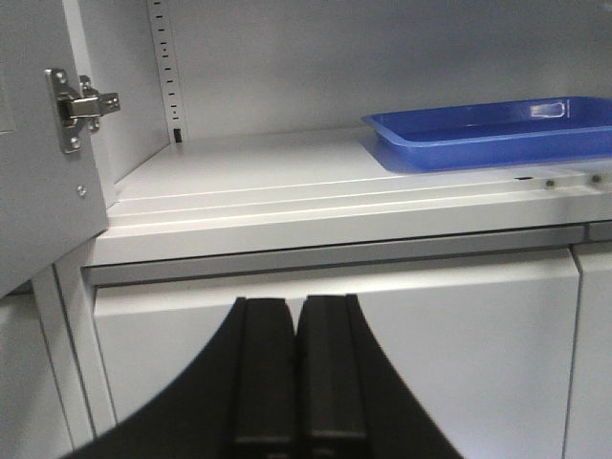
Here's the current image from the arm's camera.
(1) From the camera's point of view, is the spot at pixel x=392, y=417 or the spot at pixel x=603, y=402 farther away?
Solution: The spot at pixel x=603, y=402 is the more distant one.
(2) What's the z-distance of the spot at pixel x=303, y=291 from the camera?
Solution: Around 0.402 meters.
(3) From the camera's point of view, how much farther is the spot at pixel x=537, y=413 than the spot at pixel x=295, y=401?
Solution: 0.372 meters.
(4) Measure how far the spot at pixel x=603, y=402 and the spot at pixel x=392, y=417 are from each other.
Solution: The distance is about 0.490 meters.
